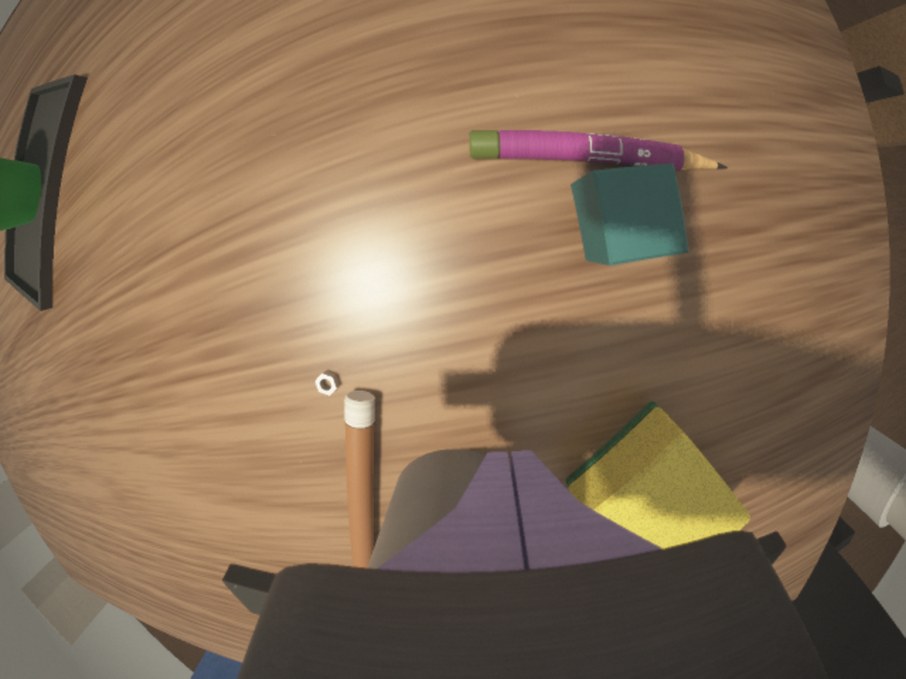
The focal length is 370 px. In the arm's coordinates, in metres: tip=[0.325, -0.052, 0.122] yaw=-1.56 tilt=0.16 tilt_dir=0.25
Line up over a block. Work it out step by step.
Block: at (630, 214)
Spot straight below the gripper: (498, 386)
Offset right in the image ≈ 0.046 m
Offset up in the image ≈ 0.075 m
Image right, in the arm's axes = (cos(yaw), sin(yaw)) = (cos(-1.56), sin(-1.56)) = (0.011, -1.000)
Image up, in the arm's axes = (-sin(yaw), cos(yaw)) = (1.000, 0.011)
Move = offset right * image right + offset up * image up = 0.046 * (0.011, -1.000) + 0.075 * (1.000, 0.011) = (0.076, -0.045) m
Goal = tip + move = (0.325, -0.052) + (0.076, -0.045) = (0.401, -0.097) m
Distance to move = sqrt(0.076^2 + (-0.045)^2) = 0.088 m
Lined up before moving (within 0.02 m)? 0.088 >= 0.02, so no
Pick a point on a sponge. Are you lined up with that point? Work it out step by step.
Sponge: at (657, 484)
Spot straight below the gripper: (498, 386)
Offset right in the image ≈ 0.070 m
Offset up in the image ≈ -0.035 m
Image right, in the arm's axes = (cos(yaw), sin(yaw)) = (cos(-1.56), sin(-1.56)) = (0.011, -1.000)
Image up, in the arm's axes = (-sin(yaw), cos(yaw)) = (1.000, 0.011)
Move = offset right * image right + offset up * image up = 0.070 * (0.011, -1.000) + (-0.035) * (1.000, 0.011) = (-0.034, -0.070) m
Goal = tip + move = (0.325, -0.052) + (-0.034, -0.070) = (0.291, -0.122) m
Distance to move = sqrt((-0.034)^2 + (-0.070)^2) = 0.078 m
Lined up (within 0.02 m)? 0.078 >= 0.02, so no
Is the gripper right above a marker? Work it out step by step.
Marker: at (360, 474)
Spot straight below the gripper: (498, 386)
Offset right in the image ≈ -0.067 m
Offset up in the image ≈ -0.042 m
Image right, in the arm's axes = (cos(yaw), sin(yaw)) = (cos(-1.56), sin(-1.56)) = (0.011, -1.000)
Image up, in the arm's axes = (-sin(yaw), cos(yaw)) = (1.000, 0.011)
Move = offset right * image right + offset up * image up = -0.067 * (0.011, -1.000) + (-0.042) * (1.000, 0.011) = (-0.043, 0.067) m
Goal = tip + move = (0.325, -0.052) + (-0.043, 0.067) = (0.282, 0.015) m
Distance to move = sqrt((-0.043)^2 + 0.067^2) = 0.080 m
Lined up (within 0.02 m)? 0.080 >= 0.02, so no
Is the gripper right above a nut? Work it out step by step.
Nut: at (323, 385)
Spot straight below the gripper: (498, 386)
Offset right in the image ≈ -0.084 m
Offset up in the image ≈ 0.001 m
Image right, in the arm's axes = (cos(yaw), sin(yaw)) = (cos(-1.56), sin(-1.56)) = (0.011, -1.000)
Image up, in the arm's axes = (-sin(yaw), cos(yaw)) = (1.000, 0.011)
Move = offset right * image right + offset up * image up = -0.084 * (0.011, -1.000) + 0.001 * (1.000, 0.011) = (0.000, 0.084) m
Goal = tip + move = (0.325, -0.052) + (0.000, 0.084) = (0.325, 0.032) m
Distance to move = sqrt(0.000^2 + 0.084^2) = 0.084 m
Lined up (within 0.02 m)? 0.084 >= 0.02, so no
